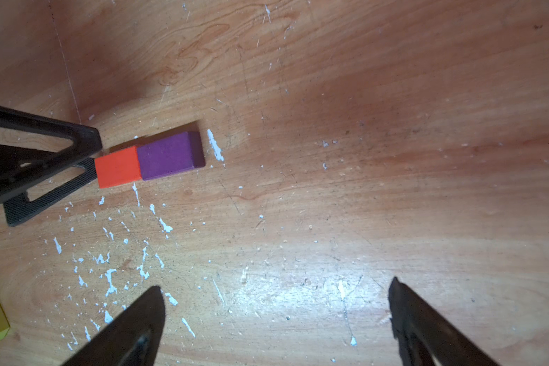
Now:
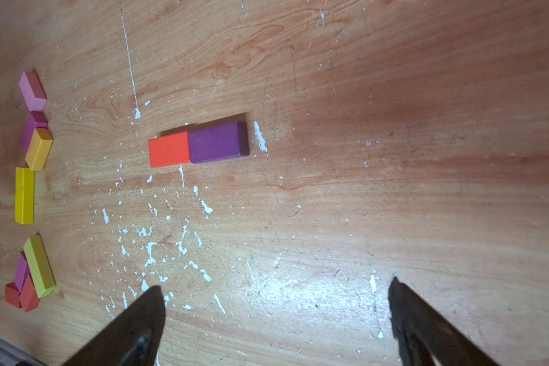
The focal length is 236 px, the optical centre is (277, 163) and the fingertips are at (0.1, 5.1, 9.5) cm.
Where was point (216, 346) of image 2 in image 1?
out of view
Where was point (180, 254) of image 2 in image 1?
[142, 278]
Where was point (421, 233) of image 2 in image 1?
[383, 233]
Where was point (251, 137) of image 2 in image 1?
[205, 146]
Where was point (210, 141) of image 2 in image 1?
[161, 155]
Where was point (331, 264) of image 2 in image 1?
[299, 274]
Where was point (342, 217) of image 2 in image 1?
[305, 223]
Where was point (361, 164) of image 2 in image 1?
[320, 166]
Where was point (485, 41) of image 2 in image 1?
[430, 30]
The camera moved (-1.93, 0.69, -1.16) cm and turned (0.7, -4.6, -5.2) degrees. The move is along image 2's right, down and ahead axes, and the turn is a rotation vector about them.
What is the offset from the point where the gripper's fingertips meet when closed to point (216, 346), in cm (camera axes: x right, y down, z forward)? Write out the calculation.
Match in image 1: out of view, so can't triangulate
Depth by eye ≈ 23.5 cm
Right of the camera ≈ -6.1 cm
Down from the camera ≈ 17.1 cm
From the fingertips = (right, down, depth) - fingertips = (-6.1, 17.1, 23.5) - (0.1, 5.1, 9.5) = (-6.2, 12.0, 14.0) cm
Is that point where the fingertips would close? no
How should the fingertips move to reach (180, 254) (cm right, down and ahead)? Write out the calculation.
Match in image 1: (142, 278)
Lens distortion: small
Corrected for the turn = (142, 278) rotated by (-0.7, 4.6, 5.2) degrees = (156, 265)
Parallax in x = 156 - 180 = -24 px
Pixels from centre = 156 - 277 = -121 px
Depth = (focal length * move right - pixels from centre * move ahead) / parallax = (236 * (-1.93) - (-121) * (-1.16)) / (-24) = (-455.48 - 140.36) / (-24) = -595.84 / (-24) = 24.8 cm
Right of the camera ≈ -10.2 cm
Down from the camera ≈ 8.9 cm
From the fingertips = (right, down, depth) - fingertips = (-10.2, 8.9, 24.8) - (0.1, 5.1, 9.5) = (-10.3, 3.8, 15.3) cm
Is that point where the fingertips would close? no
